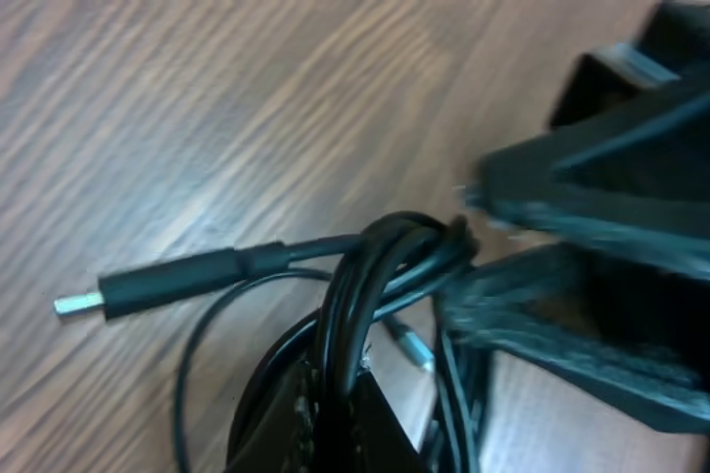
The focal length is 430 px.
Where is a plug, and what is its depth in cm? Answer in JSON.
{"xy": [79, 305], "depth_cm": 20.0}
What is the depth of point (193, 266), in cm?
21.7
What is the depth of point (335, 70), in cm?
26.1
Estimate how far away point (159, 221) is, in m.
0.22
